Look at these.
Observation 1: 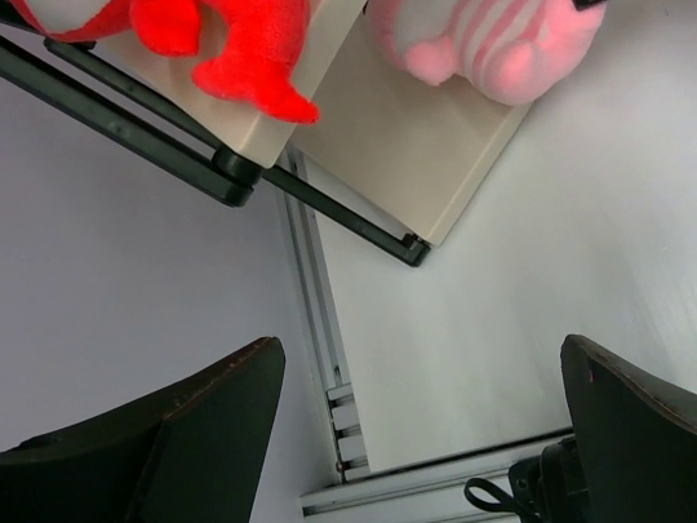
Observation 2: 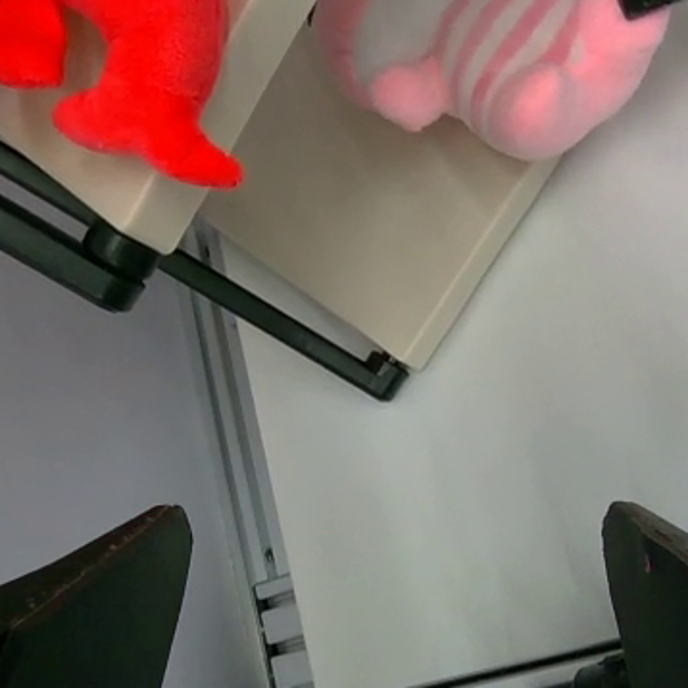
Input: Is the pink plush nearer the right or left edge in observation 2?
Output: Right.
